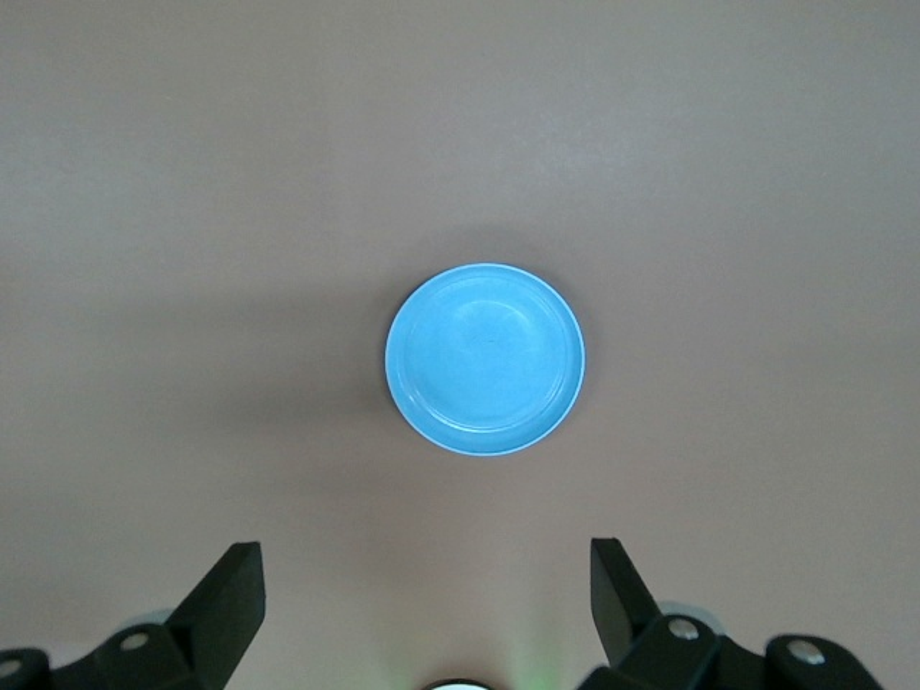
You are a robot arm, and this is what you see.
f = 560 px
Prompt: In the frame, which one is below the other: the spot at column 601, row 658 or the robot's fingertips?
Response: the spot at column 601, row 658

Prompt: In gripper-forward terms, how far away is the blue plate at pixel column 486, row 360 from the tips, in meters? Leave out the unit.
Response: 0.407

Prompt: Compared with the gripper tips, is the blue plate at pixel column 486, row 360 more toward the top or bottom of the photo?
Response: top

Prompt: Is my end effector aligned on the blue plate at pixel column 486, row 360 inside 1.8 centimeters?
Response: no

